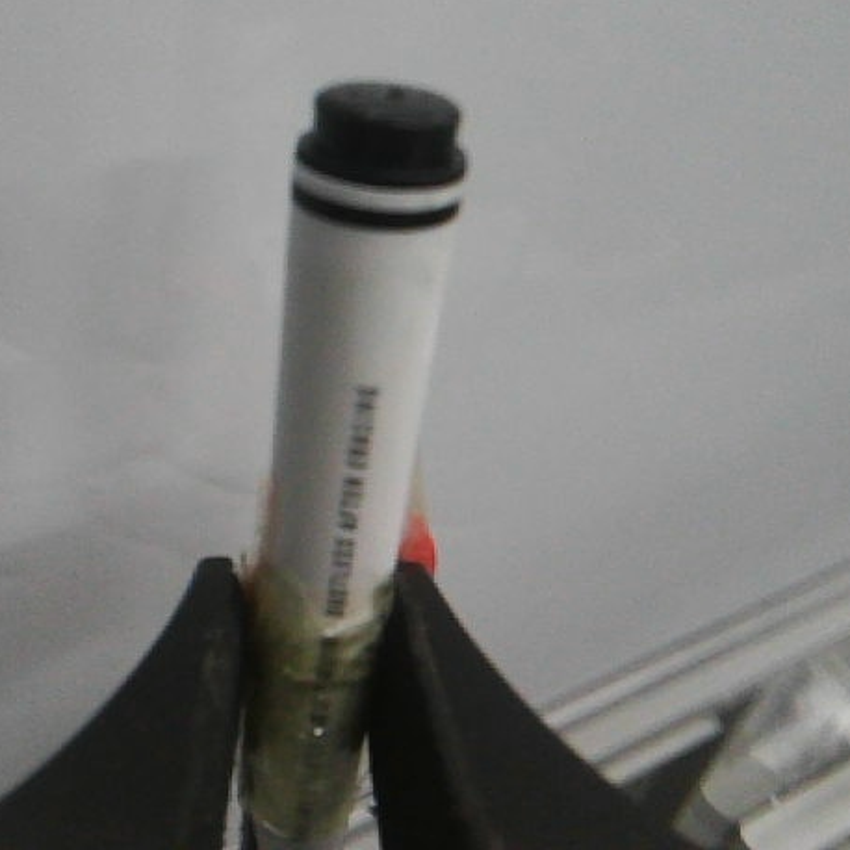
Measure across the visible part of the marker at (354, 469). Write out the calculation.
True span ~ 1.4 cm
Edges: (273, 461), (413, 476)
Span in the image = sqrt((413 - 273)**2 + (476 - 461)**2) = 141 px
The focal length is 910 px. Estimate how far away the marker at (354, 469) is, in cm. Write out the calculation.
Depth = focal length * true span / span in the image = 910 * 1.4 / 141 = 9.0 cm
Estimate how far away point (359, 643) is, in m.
0.097
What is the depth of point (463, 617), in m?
0.253
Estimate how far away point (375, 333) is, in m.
0.081
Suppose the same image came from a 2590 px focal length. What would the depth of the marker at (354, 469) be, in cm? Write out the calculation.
Depth = focal length * true span / span in the image = 2590 * 1.4 / 141 = 25.7 cm
